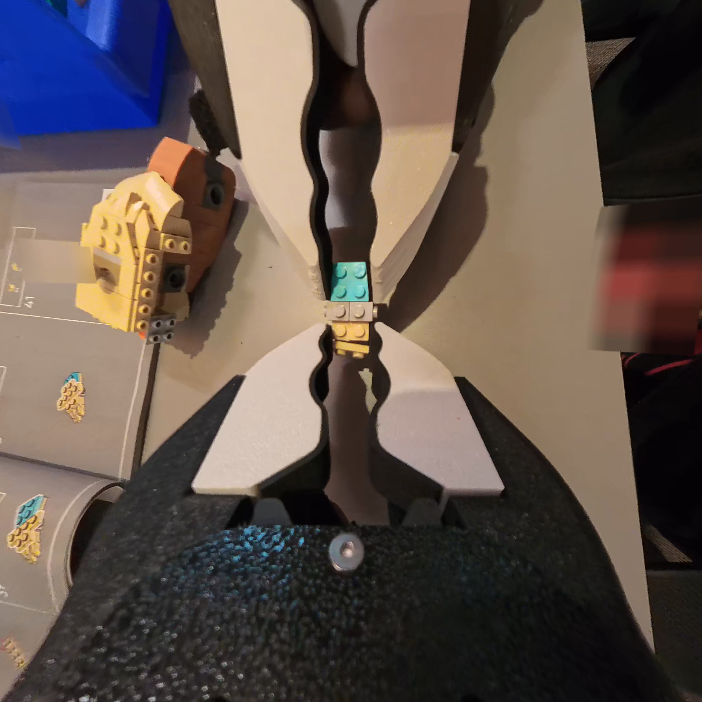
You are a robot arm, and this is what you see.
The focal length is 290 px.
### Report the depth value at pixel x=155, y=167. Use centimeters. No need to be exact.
Around 14 centimeters.

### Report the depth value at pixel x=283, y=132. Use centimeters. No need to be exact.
Around 9 centimeters.

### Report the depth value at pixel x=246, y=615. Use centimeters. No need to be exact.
Around 4 centimeters.

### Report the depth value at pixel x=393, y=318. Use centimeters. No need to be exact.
Around 16 centimeters.

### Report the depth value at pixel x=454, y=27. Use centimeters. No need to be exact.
Around 8 centimeters.

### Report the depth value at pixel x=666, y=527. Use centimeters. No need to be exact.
Around 26 centimeters.

